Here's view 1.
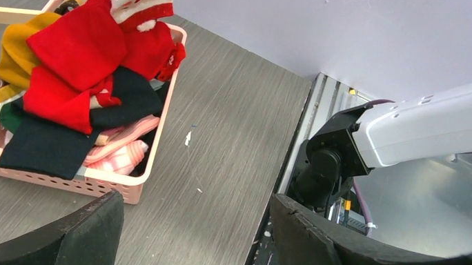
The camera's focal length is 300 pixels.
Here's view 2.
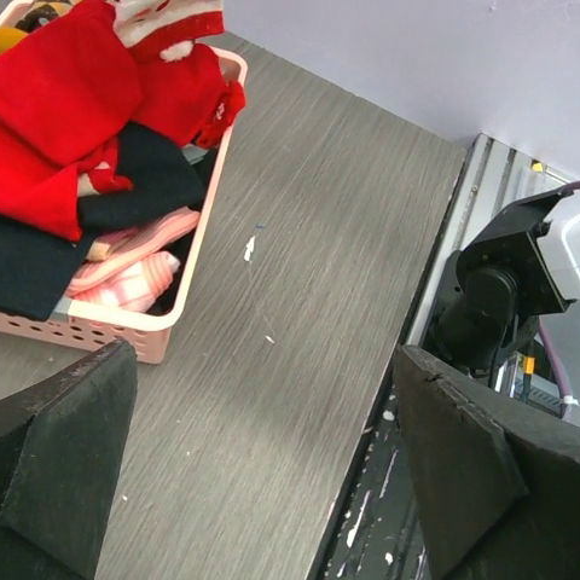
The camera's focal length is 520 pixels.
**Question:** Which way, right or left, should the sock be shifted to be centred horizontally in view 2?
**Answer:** Right

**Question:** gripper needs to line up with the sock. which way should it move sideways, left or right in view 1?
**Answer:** Left

